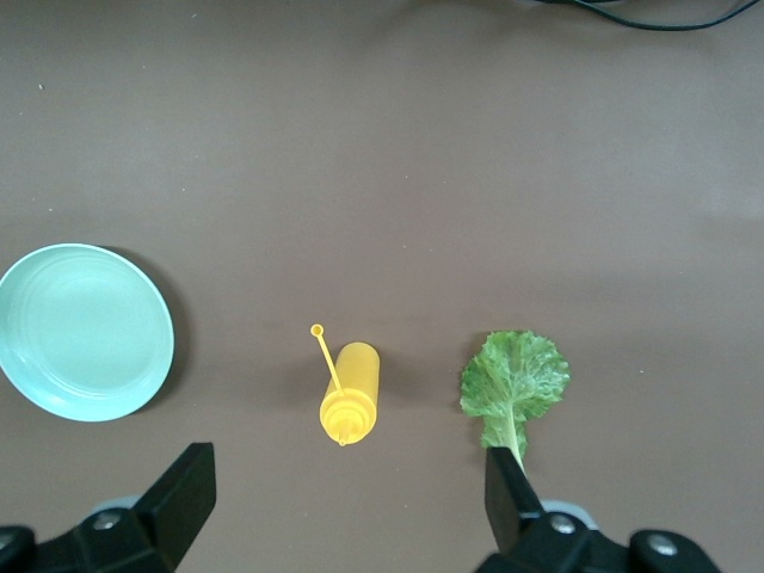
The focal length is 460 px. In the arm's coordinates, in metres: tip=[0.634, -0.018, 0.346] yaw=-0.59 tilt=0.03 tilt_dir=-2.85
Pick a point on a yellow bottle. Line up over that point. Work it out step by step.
Yellow bottle: pixel (349, 406)
Going straight down, the gripper lands at: (378, 298)
Offset right in the picture ~ -0.022 m
Offset up in the picture ~ -0.065 m
Picture right, in the arm's axes = (cos(yaw), sin(yaw)) = (cos(-0.59), sin(-0.59)) = (0.831, -0.556)
Picture up, in the arm's axes = (-sin(yaw), cos(yaw)) = (0.556, 0.831)
Move = offset right * picture right + offset up * picture up = -0.022 * (0.831, -0.556) + (-0.065) * (0.556, 0.831) = (-0.054, -0.042) m
Target = tip + move = (0.634, -0.018) + (-0.054, -0.042) = (0.580, -0.060) m
Length of the move = sqrt((-0.054)**2 + (-0.042)**2) = 0.068 m
Lined up before moving (within 0.02 m)? 0.068 >= 0.02, so no
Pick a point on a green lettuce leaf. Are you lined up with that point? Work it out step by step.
Green lettuce leaf: pixel (518, 375)
Going straight down, the gripper lands at: (378, 298)
Offset right in the picture ~ 0.152 m
Offset up in the picture ~ -0.085 m
Picture right, in the arm's axes = (cos(yaw), sin(yaw)) = (cos(-0.59), sin(-0.59)) = (0.831, -0.556)
Picture up, in the arm's axes = (-sin(yaw), cos(yaw)) = (0.556, 0.831)
Move = offset right * picture right + offset up * picture up = 0.152 * (0.831, -0.556) + (-0.085) * (0.556, 0.831) = (0.079, -0.155) m
Target = tip + move = (0.634, -0.018) + (0.079, -0.155) = (0.713, -0.173) m
Length of the move = sqrt(0.079**2 + (-0.155)**2) = 0.174 m
Lined up (within 0.02 m)? 0.174 >= 0.02, so no
